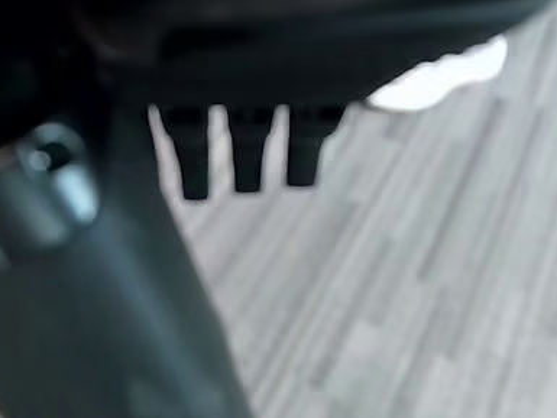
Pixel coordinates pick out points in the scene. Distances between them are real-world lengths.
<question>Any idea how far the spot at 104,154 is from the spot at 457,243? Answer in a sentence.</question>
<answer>distance from the spot at 104,154 to the spot at 457,243 is roughly 72.8 cm</answer>
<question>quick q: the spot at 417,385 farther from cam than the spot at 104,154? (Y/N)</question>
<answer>Y</answer>
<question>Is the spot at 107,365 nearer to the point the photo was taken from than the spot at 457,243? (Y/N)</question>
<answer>Y</answer>
